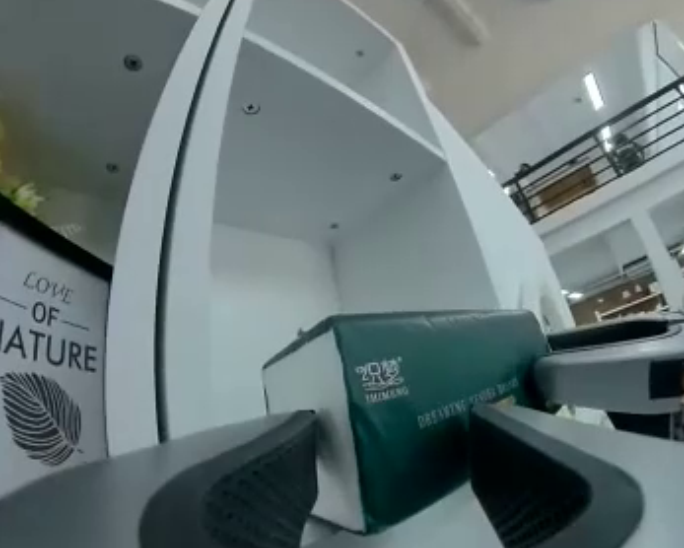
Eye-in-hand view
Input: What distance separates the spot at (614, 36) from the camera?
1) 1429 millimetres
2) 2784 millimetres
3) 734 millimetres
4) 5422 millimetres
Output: 2
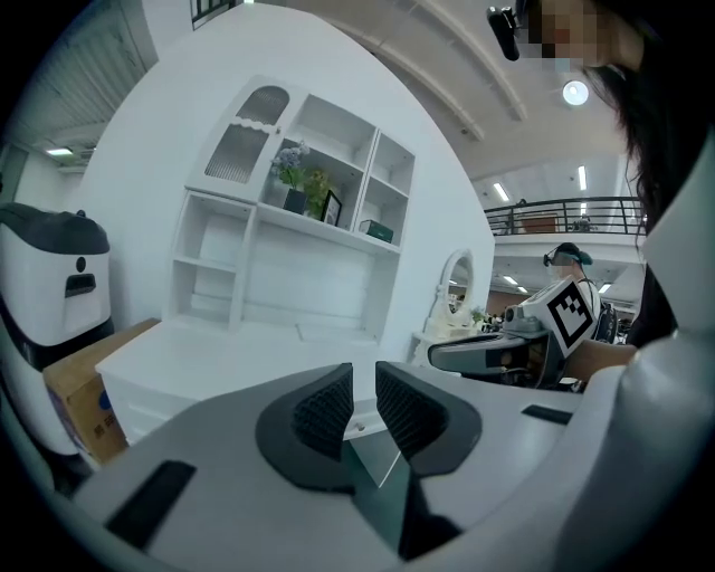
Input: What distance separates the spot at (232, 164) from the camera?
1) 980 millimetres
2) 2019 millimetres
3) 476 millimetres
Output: 3
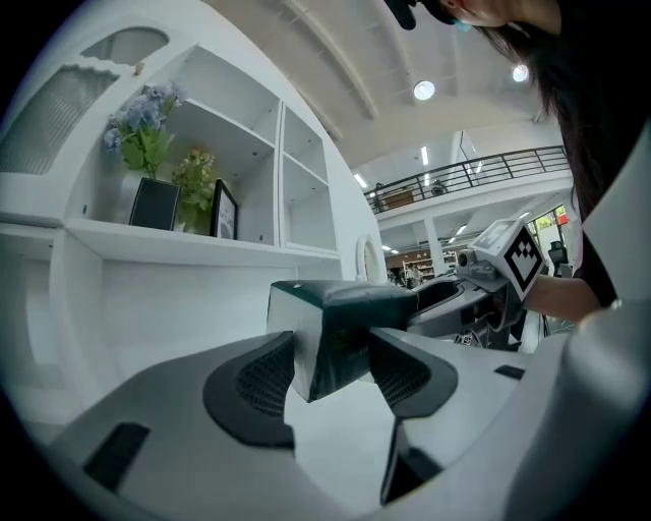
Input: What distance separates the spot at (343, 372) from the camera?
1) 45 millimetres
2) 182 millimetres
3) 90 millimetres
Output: 3
